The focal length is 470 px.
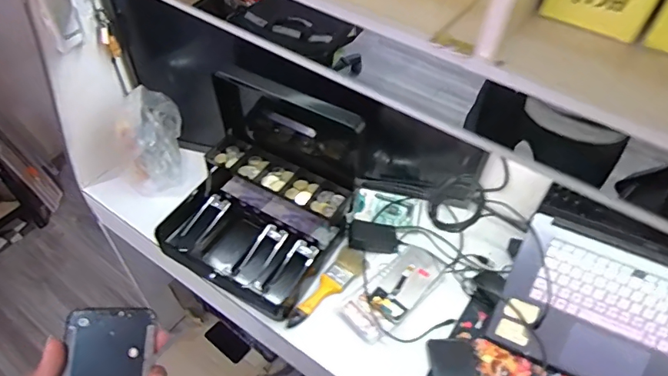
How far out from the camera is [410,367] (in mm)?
786

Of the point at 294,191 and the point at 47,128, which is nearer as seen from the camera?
the point at 294,191

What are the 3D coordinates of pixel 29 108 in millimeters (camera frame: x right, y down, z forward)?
(-1087, -285, 1682)

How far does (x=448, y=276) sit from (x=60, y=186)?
1457mm

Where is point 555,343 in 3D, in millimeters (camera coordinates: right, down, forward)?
(367, 258, 781)

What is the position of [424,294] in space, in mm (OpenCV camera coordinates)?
(165, 194, 855)

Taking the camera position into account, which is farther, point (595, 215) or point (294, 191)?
point (294, 191)

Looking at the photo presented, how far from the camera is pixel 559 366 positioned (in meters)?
0.783

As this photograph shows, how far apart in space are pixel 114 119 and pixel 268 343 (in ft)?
1.753

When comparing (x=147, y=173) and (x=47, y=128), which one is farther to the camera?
(x=47, y=128)

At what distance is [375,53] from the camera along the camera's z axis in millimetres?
2365

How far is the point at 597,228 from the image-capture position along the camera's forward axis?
2.511 feet

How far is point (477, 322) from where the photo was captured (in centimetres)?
84.1

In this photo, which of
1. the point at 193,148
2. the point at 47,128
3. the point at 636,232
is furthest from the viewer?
the point at 47,128

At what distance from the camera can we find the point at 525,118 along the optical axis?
1074 millimetres

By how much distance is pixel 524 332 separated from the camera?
2.598 feet

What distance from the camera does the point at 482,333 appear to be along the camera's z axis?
82.0 centimetres

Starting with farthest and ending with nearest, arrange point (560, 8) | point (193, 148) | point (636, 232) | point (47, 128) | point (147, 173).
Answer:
point (47, 128)
point (193, 148)
point (147, 173)
point (636, 232)
point (560, 8)

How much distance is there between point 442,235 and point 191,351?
97.4cm

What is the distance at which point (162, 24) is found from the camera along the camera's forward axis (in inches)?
37.62

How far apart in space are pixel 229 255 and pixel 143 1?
1.663 feet

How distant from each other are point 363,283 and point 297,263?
0.129 m

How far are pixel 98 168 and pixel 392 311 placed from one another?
2.164 feet
